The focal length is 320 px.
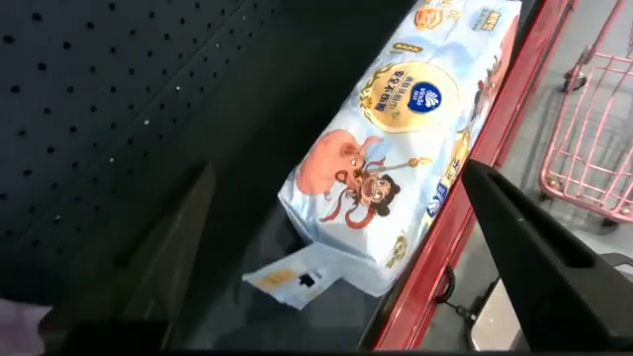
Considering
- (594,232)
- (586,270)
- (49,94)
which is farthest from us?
(594,232)

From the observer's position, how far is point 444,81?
20.3 cm

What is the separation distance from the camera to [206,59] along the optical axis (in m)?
0.38

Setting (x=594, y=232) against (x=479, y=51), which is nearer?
(x=479, y=51)

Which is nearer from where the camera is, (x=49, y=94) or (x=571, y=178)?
(x=49, y=94)

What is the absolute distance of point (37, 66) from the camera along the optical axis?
254mm

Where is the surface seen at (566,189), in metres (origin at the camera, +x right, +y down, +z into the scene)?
(0.819, 0.024, 1.033)

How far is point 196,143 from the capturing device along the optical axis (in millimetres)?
377

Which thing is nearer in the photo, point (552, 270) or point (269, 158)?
point (552, 270)

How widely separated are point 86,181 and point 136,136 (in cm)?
6.4

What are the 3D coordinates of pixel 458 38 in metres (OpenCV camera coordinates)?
(0.100, -0.099, 0.220)

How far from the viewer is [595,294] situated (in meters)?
0.07

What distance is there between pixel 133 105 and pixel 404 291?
30.9 centimetres

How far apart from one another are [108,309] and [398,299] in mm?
218

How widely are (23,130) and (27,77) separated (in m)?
0.04

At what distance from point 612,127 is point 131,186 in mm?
1474

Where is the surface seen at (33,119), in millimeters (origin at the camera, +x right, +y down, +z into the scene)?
(-231, -52, 266)

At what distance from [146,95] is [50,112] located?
0.08 m

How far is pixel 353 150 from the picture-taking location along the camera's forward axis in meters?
0.20

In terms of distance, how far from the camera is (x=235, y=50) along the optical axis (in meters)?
0.40

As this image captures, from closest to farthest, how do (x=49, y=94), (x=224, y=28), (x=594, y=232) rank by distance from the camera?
(x=49, y=94) → (x=224, y=28) → (x=594, y=232)

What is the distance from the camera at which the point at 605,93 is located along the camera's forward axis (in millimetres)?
1160

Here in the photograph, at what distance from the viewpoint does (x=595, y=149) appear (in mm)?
1092
